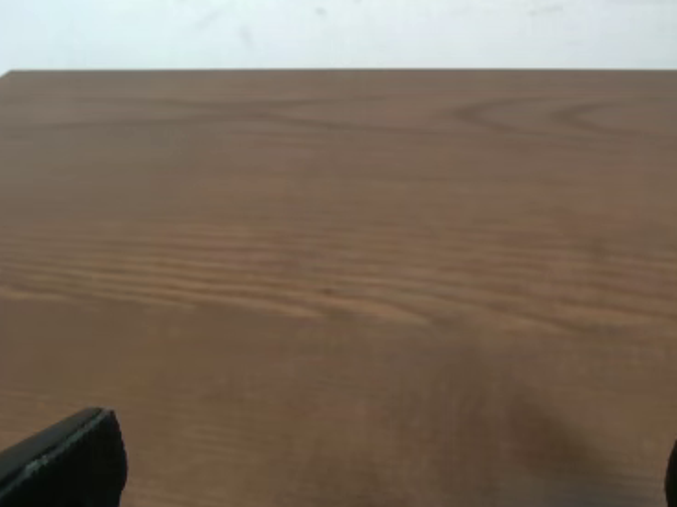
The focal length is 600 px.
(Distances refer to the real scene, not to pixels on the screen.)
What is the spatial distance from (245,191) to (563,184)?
0.759 feet

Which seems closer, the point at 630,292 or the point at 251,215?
the point at 630,292

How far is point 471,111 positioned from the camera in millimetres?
511

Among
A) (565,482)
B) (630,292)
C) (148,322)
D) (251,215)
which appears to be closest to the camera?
(565,482)

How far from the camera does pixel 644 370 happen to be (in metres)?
0.283

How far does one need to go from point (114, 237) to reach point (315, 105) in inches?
8.78

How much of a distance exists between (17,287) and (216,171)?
16.0 centimetres

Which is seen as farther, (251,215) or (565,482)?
(251,215)

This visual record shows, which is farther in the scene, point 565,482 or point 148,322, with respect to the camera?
point 148,322

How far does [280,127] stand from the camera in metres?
0.526

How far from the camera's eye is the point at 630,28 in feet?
1.790

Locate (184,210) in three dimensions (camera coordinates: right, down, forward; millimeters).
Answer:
(-109, -31, 440)

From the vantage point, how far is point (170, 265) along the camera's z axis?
39.2 centimetres

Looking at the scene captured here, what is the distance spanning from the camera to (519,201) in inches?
15.82

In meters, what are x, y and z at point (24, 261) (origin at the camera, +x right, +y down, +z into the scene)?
(-0.207, 0.005, 0.415)

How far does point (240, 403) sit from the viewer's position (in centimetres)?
30.0

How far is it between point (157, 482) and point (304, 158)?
276 millimetres

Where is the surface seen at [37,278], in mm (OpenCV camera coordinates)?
(-191, 15, 399)

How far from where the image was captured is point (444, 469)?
259 millimetres

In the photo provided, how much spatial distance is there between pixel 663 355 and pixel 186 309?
0.856ft

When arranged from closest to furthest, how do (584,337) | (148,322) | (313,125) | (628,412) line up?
(628,412)
(584,337)
(148,322)
(313,125)

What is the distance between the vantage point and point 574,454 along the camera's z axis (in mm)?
255

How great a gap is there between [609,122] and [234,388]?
0.366m
